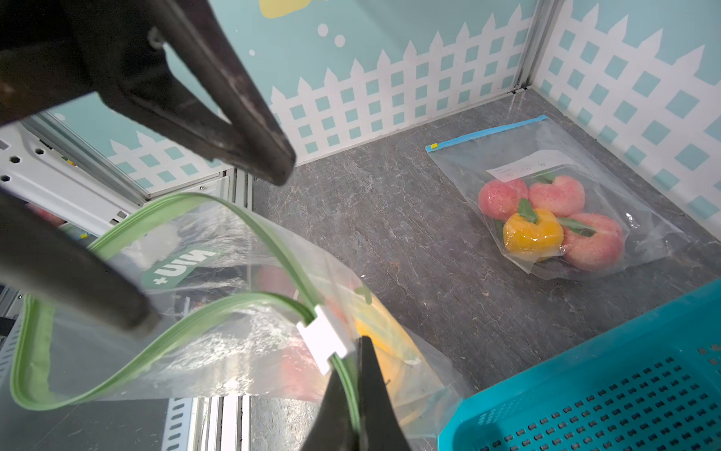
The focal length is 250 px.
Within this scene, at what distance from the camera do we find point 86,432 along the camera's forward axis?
371 mm

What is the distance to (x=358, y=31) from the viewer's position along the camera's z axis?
0.492 metres

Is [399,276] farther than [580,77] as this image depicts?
No

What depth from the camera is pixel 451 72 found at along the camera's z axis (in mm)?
605

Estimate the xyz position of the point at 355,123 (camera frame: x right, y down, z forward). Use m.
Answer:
(0.002, -0.223, 0.639)

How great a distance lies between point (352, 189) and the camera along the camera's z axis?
54.0 centimetres

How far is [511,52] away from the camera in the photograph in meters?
0.606

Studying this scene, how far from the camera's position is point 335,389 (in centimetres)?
7.3

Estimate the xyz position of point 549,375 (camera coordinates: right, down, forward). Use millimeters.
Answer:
(181, 137, 235)

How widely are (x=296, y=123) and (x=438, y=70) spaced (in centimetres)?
35.3

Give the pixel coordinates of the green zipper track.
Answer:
(241, 218)

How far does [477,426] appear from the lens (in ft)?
0.862

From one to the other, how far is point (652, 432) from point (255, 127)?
0.472 metres

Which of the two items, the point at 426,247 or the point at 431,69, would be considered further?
the point at 431,69

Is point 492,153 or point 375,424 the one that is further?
point 492,153

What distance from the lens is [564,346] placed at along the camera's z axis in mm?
330

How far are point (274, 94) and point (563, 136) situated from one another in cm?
59.3

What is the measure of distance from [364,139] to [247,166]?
2.030 ft
